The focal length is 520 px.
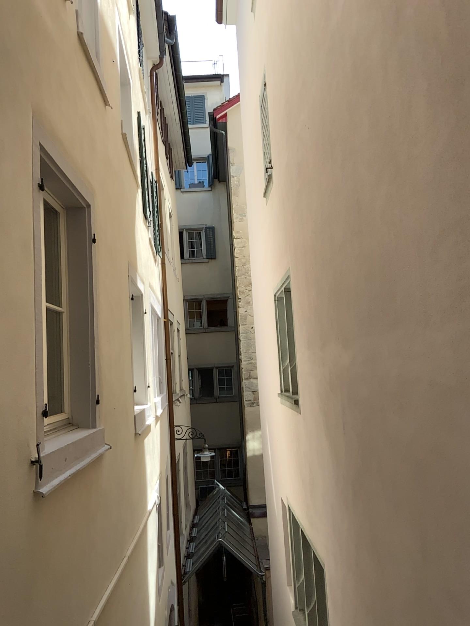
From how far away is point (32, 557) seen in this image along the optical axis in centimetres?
218

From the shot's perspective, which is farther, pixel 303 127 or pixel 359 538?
pixel 303 127

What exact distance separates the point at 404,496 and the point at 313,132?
8.46ft

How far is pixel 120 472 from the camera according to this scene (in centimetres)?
409

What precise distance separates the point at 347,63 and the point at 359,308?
131cm

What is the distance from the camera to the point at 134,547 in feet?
14.8

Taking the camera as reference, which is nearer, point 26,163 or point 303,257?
point 26,163

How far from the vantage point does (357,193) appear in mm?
2762

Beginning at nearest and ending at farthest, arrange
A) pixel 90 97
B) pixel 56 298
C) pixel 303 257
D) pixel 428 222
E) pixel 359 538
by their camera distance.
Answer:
pixel 428 222 → pixel 359 538 → pixel 56 298 → pixel 90 97 → pixel 303 257

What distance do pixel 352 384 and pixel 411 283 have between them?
117 centimetres

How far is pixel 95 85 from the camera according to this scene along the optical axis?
3.96 m

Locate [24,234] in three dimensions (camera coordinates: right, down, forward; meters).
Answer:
(-0.92, -0.33, 2.27)

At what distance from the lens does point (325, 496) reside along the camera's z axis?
4031 millimetres

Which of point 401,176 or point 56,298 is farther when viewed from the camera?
point 56,298

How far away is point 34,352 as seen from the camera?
7.66 ft

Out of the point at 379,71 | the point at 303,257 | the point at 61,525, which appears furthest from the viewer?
the point at 303,257

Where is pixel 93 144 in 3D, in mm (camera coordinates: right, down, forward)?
(-1028, -1201, 3750)

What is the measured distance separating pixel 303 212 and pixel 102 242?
64.8 inches

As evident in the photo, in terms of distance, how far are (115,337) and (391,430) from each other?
8.61 feet

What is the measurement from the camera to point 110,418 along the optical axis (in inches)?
157

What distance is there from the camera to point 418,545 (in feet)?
7.10

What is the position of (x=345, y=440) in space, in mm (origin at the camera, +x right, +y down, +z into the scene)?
(708, 836, 3379)

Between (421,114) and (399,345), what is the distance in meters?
0.96
